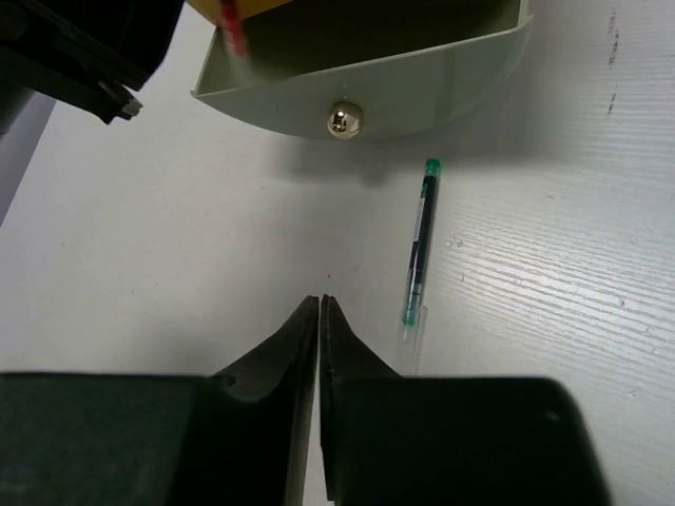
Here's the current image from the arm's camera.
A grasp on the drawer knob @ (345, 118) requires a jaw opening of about 2.1 centimeters.
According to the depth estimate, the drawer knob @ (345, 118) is 25.0 centimeters from the camera.
